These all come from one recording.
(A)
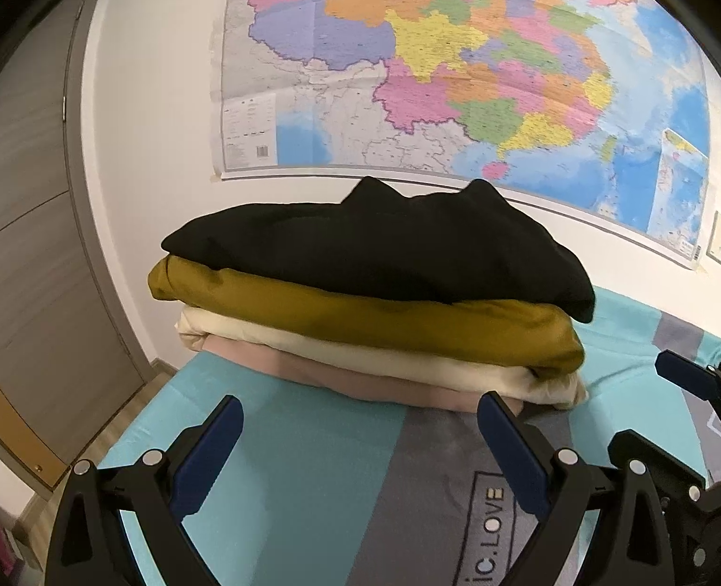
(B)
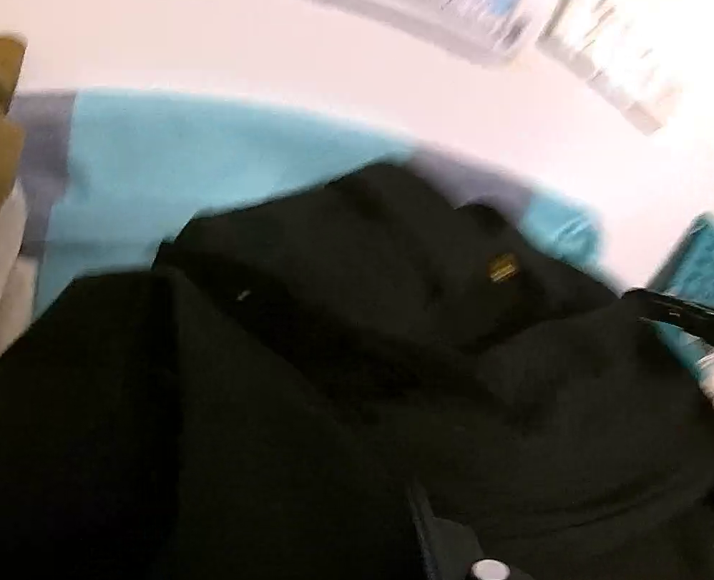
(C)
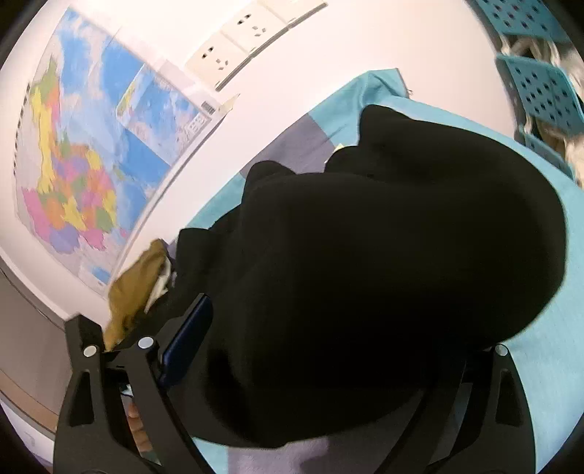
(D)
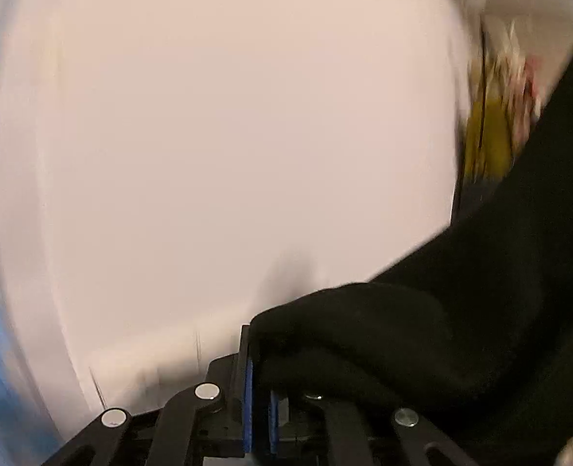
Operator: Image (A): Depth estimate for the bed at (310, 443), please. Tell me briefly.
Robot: The depth is 200 millimetres.
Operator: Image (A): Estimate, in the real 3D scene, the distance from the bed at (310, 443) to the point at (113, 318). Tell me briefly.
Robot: Roughly 1255 millimetres.
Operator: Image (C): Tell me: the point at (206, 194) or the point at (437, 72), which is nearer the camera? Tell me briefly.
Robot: The point at (437, 72) is in front.
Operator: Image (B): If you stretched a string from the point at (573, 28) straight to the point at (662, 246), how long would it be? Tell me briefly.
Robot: It's about 560 millimetres.
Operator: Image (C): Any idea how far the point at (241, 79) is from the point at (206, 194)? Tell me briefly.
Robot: Somewhere around 239 millimetres.
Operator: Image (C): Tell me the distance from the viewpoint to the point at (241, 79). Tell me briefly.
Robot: Its depth is about 296 millimetres.
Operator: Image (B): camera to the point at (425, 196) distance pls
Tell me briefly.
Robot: Approximately 305 millimetres.
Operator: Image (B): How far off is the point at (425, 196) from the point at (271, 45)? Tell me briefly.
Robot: 161 millimetres or so.
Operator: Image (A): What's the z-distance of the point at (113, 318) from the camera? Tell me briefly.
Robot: Approximately 915 millimetres.
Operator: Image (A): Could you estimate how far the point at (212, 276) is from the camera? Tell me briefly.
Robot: The camera is 273 millimetres from the point at (212, 276).
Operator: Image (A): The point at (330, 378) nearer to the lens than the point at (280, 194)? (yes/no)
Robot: yes
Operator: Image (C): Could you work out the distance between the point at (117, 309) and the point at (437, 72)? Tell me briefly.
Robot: The distance is about 786 millimetres.
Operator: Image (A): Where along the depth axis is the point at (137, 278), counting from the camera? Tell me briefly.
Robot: About 897 millimetres from the camera.
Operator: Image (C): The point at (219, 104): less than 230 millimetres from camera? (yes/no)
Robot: no
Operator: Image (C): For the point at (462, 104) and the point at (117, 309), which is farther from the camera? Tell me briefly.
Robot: It would be the point at (117, 309).
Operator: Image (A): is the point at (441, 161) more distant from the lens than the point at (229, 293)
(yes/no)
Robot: yes
